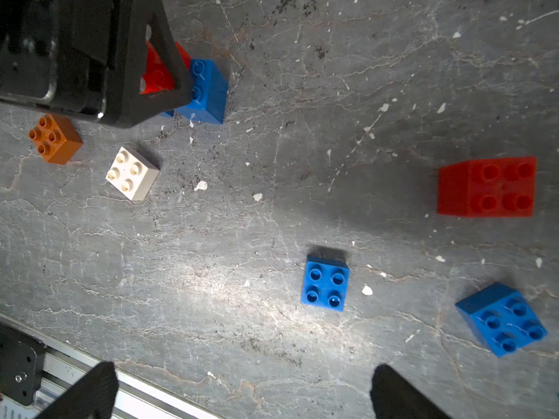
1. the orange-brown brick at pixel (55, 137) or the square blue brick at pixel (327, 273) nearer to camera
square blue brick
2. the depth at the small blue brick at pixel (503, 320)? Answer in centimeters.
17.1
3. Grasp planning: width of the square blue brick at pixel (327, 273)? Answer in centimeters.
3.1
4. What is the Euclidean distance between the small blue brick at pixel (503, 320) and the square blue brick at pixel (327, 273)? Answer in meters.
0.114
